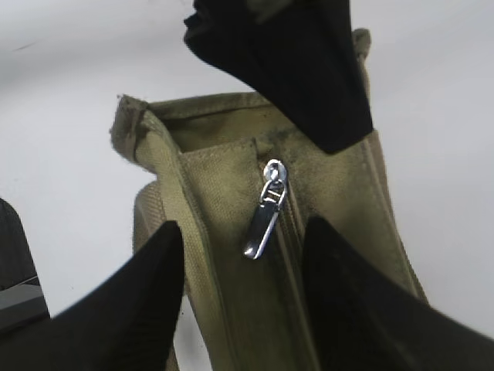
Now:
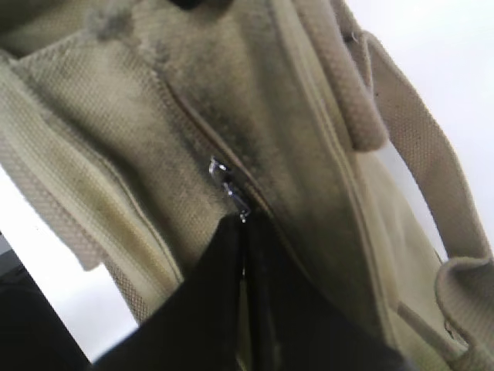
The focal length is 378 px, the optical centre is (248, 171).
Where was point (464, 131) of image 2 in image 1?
[443, 262]
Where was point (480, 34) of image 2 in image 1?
[457, 186]
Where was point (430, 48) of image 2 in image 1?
[416, 190]
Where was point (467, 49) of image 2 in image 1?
[446, 196]
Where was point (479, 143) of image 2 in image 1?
[456, 275]
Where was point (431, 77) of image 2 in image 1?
[417, 213]
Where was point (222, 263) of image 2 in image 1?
on the gripper
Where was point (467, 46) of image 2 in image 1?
[446, 194]
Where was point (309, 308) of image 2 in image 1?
on the gripper
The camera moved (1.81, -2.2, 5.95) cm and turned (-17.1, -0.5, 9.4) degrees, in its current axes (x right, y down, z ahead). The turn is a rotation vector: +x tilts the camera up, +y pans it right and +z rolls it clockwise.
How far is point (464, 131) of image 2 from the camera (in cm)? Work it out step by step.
Match in image 1: (443, 262)
Lens distortion: small
Without the rotation = (443, 262) rotated by (17.1, 0.5, -9.4) degrees = (447, 115)
Disparity in x = 447 - 464 = -17 px
Pixels from centre = 447 - 248 = 199 px
Depth = (focal length * move right - pixels from centre * move ahead) / disparity = (378 * 1.81 - 199 * 5.95) / (-17) = (684.18 - 1184.05) / (-17) = -499.87 / (-17) = 29.4 cm
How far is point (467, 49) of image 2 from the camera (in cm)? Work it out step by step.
Match in image 1: (446, 196)
Lens distortion: small
Without the rotation = (446, 196) rotated by (17.1, 0.5, -9.4) degrees = (450, 47)
Disparity in x = 450 - 467 = -17 px
Pixels from centre = 450 - 248 = 202 px
Depth = (focal length * move right - pixels from centre * move ahead) / disparity = (378 * 1.81 - 202 * 5.95) / (-17) = (684.18 - 1201.9) / (-17) = -517.72 / (-17) = 30.5 cm
